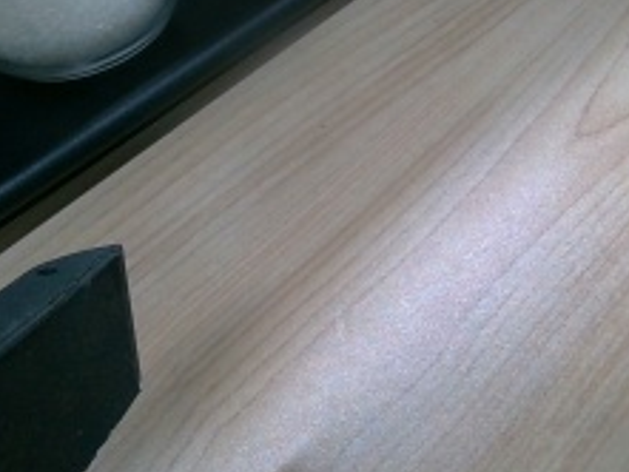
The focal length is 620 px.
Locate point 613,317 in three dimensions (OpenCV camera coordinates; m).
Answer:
(0.058, 0.016, 0.115)

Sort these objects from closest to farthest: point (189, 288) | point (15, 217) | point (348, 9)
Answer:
point (189, 288)
point (15, 217)
point (348, 9)

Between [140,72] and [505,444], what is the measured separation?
0.454 feet

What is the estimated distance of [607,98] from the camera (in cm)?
14.9

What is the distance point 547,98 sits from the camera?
6.05 inches

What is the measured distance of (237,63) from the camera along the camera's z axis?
0.611ft

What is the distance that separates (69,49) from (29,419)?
131 mm

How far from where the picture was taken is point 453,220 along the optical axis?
5.43 inches

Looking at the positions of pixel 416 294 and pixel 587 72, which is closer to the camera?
pixel 416 294

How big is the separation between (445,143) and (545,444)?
0.077 metres

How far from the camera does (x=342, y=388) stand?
0.120m

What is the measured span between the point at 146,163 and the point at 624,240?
0.404ft

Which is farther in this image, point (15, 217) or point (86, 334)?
point (15, 217)

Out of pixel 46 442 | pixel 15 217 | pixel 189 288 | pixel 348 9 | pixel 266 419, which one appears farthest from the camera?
pixel 348 9

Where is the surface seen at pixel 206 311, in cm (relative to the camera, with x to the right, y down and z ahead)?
(-2.3, 1.7, 13.9)

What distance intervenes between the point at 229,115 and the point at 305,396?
90 mm

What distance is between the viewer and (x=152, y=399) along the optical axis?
0.128 meters

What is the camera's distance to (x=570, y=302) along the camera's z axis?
119 millimetres

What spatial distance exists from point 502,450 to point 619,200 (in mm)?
62

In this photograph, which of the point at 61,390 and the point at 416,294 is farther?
the point at 416,294

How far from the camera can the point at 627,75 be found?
0.152 metres

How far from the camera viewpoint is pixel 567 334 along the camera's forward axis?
115 mm

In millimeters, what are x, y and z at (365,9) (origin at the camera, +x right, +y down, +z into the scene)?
(17, -72, 196)
